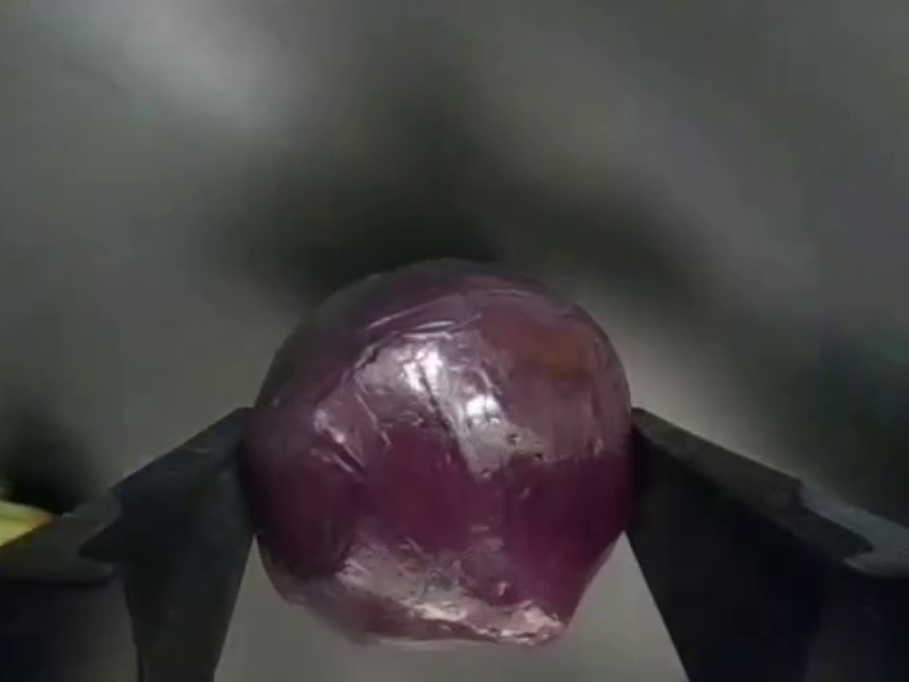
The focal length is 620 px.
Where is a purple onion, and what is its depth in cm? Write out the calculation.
Location: (440, 429)
Edge pixels: (435, 639), (442, 262)
Span in pixels = sqrt((442 - 435)^2 + (639 - 262)^2) = 377 px
Real span: about 5.3 cm
Distance from the camera = focal length * real span / span in pixels = 620 * 5.3 / 377 = 8.7 cm
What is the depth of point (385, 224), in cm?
14.4
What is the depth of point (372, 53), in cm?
13.2
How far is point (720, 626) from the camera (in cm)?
7.7
